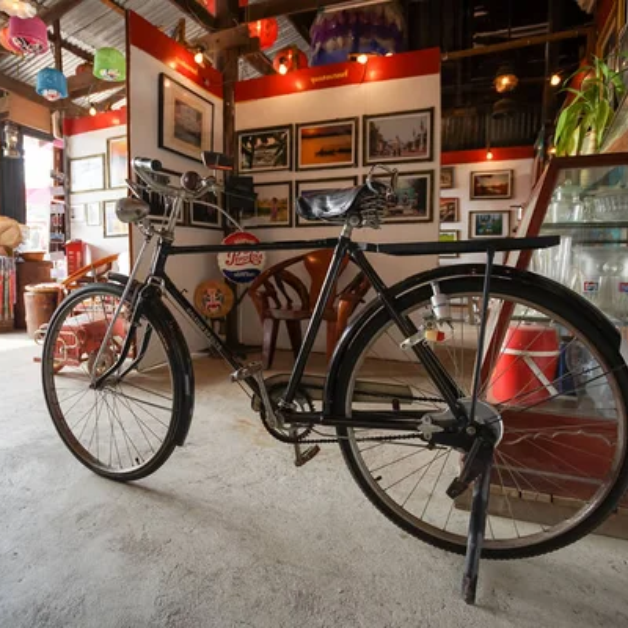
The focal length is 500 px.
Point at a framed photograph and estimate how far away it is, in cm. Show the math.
Position in the image: (184, 120)
Edges: (164, 73), (200, 162)
Size in pixels = √((200 − 164)² + (162 − 73)²) = 96 px
Real size ≈ 69.9 cm
Distance = focal length × real size / size in pixels = 500 × 69.9 / 96 = 364.1 cm
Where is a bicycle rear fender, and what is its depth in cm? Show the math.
Position in the image: (496, 273)
Edges: (358, 314), (622, 336)
Size in pixels = √((622 − 358)² + (336 − 314)²) = 265 px
Real size ≈ 64.1 cm
Distance = focal length × real size / size in pixels = 500 × 64.1 / 265 = 120.9 cm
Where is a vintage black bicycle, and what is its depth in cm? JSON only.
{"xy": [396, 385], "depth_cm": 150.0}
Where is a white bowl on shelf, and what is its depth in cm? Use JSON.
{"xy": [620, 204], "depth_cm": 161.3}
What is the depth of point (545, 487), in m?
1.521
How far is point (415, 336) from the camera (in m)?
1.295
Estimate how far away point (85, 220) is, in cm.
486.4
